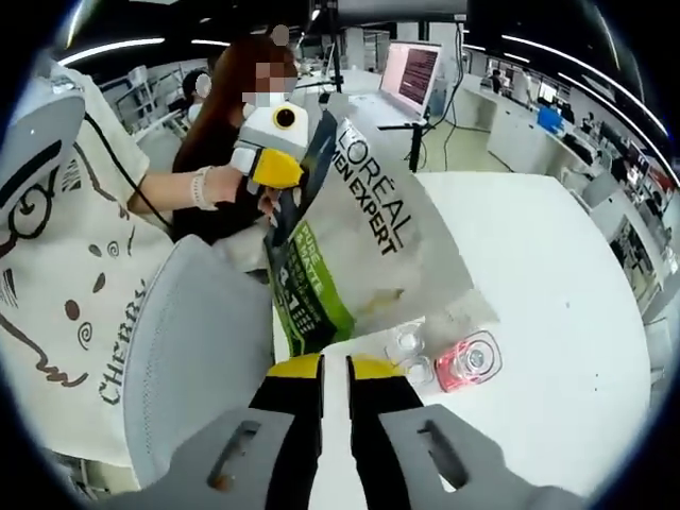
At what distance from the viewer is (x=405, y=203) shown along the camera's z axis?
79mm

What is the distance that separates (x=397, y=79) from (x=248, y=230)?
694mm

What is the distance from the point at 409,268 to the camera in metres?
0.08

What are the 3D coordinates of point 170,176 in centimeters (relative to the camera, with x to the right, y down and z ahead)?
(-27.4, -13.0, 27.9)

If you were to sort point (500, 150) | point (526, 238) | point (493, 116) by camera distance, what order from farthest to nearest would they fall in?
point (493, 116)
point (500, 150)
point (526, 238)

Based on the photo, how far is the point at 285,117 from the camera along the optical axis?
213 millimetres

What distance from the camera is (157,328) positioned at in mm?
174

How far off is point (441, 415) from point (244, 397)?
30.5 cm

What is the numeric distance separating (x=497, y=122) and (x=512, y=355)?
2.90 meters

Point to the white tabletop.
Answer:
(553,276)

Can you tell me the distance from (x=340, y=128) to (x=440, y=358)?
18.8 centimetres

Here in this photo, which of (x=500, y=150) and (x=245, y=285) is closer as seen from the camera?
(x=245, y=285)

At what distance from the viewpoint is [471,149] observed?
2.29 meters

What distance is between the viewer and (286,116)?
0.21 meters

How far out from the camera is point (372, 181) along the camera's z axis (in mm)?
90

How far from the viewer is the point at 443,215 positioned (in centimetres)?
45.7

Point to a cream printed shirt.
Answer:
(64, 308)

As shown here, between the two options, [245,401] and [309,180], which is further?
[245,401]

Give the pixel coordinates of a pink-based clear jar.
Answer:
[468, 363]

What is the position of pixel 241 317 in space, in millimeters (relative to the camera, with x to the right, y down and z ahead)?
(-139, 90, 299)
